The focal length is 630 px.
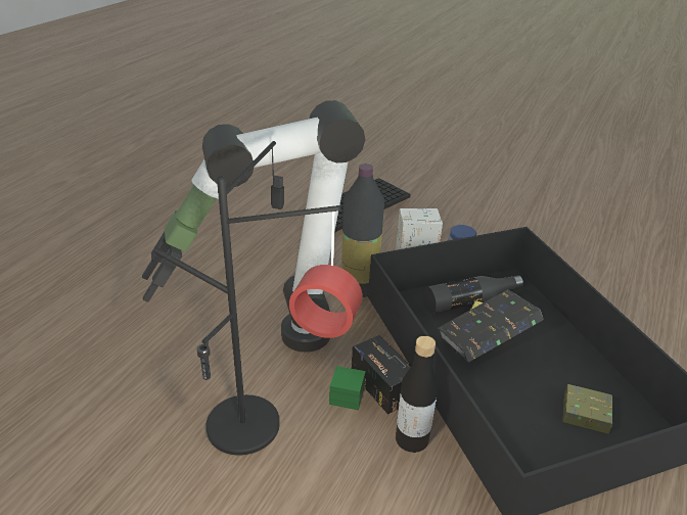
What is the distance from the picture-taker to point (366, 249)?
1367 millimetres

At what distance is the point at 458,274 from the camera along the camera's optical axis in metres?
1.50

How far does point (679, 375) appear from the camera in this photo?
111.6cm

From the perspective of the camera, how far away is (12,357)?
4.109 ft

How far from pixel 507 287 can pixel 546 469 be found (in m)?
0.57

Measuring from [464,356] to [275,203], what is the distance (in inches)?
18.90

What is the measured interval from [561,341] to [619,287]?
0.923ft

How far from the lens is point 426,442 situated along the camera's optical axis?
3.588 feet

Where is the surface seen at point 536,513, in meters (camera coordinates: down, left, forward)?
(0.407, -0.306, 0.995)

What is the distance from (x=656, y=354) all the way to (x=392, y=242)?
0.69 m

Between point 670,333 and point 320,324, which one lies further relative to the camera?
point 670,333

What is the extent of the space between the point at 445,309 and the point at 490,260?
209mm

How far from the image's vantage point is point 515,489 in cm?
94.3

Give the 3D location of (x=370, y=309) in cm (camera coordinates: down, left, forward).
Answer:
(11.6, -6.1, 141.0)

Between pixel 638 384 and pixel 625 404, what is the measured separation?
54 mm

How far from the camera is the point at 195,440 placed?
1099 mm

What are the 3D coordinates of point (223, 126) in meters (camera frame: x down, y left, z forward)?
(-0.227, 0.207, 1.084)

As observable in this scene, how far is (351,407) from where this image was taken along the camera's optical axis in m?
1.17

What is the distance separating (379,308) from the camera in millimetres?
1380
